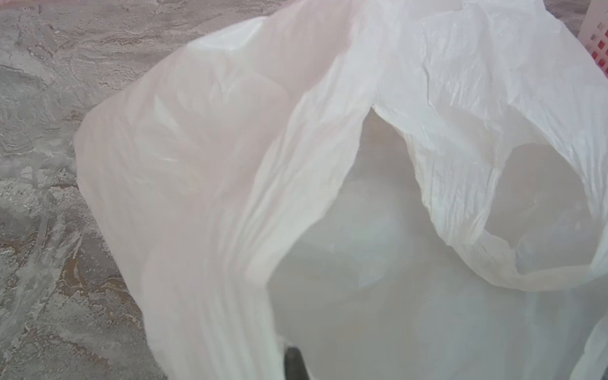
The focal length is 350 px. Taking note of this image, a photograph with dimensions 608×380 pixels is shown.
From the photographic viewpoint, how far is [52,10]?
437 millimetres

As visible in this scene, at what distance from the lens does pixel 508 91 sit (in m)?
0.22

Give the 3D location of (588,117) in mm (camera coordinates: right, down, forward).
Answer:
(164, -40, 210)

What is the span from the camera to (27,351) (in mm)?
266

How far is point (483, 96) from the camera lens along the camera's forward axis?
0.23 meters

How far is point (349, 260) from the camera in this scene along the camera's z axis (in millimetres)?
298

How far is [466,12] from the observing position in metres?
0.23

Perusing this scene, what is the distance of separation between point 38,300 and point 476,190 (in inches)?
13.83

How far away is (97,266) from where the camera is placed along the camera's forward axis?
295mm

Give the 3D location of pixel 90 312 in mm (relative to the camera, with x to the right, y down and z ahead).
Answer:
(-174, 92, 279)

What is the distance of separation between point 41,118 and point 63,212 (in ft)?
0.40

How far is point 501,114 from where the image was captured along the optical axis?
0.22m

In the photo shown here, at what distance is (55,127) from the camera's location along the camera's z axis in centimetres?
35.6

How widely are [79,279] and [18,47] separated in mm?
312

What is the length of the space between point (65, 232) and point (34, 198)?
2.06 inches

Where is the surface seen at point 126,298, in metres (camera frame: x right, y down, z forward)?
(-0.148, 0.083, 0.285)

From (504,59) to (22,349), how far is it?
1.309ft
